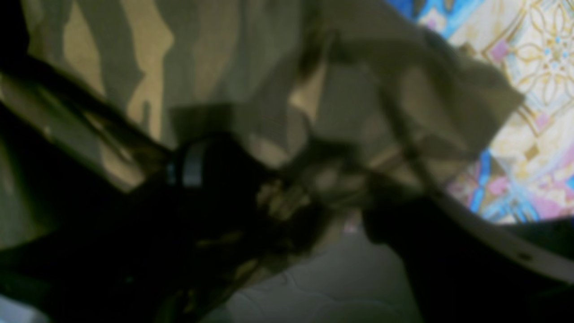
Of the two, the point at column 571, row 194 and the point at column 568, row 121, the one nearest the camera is the point at column 568, row 121.
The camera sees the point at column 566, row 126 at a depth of 0.10 metres.
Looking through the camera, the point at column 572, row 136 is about 0.10 metres away.
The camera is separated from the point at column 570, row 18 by 0.10 metres.
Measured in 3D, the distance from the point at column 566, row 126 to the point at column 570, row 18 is 0.04 metres.
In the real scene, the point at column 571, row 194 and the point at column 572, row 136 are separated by 0.04 metres, point to point.
